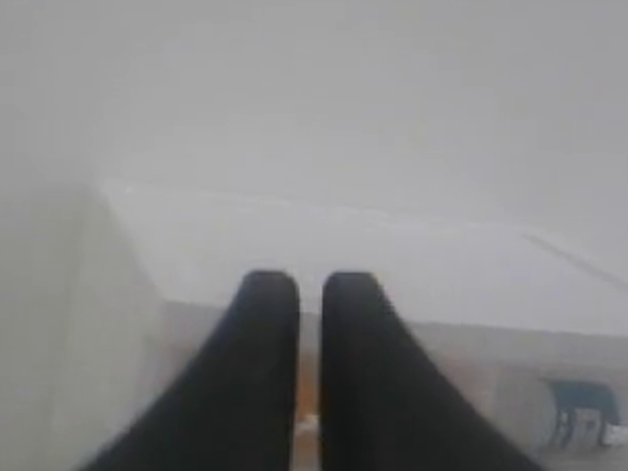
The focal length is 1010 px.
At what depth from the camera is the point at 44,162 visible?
0.657 metres

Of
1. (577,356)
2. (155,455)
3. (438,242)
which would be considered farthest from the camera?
(438,242)

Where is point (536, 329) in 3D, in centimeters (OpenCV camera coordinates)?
(11.2, 4.7, 52.2)

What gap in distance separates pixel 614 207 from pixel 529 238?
8.5cm

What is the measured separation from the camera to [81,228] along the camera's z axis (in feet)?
2.214

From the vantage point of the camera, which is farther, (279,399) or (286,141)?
(286,141)

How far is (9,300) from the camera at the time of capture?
2.202 feet

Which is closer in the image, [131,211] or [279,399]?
[279,399]

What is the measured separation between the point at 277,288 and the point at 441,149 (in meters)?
0.641

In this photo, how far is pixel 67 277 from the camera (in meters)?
0.678

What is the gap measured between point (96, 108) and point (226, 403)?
23.46 inches

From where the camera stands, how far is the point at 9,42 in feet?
2.075

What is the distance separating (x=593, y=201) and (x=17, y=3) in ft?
1.466

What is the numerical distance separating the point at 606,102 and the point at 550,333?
0.303m

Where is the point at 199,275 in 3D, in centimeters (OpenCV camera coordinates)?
(-5.6, 1.9, 50.0)

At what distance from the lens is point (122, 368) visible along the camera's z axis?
0.506 meters

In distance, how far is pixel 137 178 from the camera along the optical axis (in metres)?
0.679

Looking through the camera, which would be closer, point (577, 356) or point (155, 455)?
point (155, 455)

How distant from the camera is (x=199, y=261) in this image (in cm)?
53.1

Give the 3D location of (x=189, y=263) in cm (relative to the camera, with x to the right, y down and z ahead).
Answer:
(-6.3, 1.4, 52.3)

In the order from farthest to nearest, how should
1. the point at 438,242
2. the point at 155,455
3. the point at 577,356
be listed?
the point at 438,242 → the point at 577,356 → the point at 155,455

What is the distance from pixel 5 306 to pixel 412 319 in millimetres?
301

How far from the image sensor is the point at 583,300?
0.599 meters
